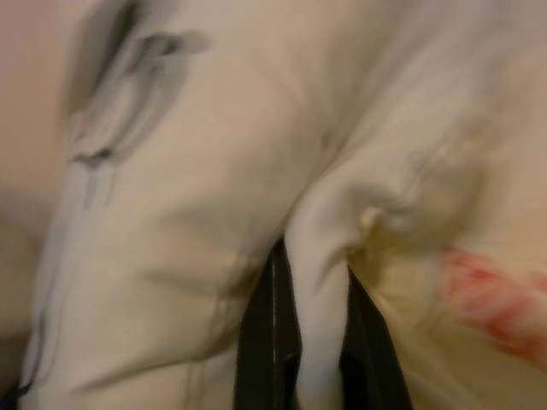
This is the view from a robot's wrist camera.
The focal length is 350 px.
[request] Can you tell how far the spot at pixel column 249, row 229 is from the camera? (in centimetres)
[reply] 8.5 centimetres
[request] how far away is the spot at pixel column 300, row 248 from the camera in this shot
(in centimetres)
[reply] 7.7 centimetres
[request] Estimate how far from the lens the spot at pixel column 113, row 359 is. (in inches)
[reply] 3.0 inches
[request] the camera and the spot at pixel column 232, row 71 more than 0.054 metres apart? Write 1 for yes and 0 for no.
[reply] 1
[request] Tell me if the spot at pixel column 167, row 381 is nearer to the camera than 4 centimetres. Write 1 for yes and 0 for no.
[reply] 0
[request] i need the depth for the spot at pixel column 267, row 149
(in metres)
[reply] 0.088 metres
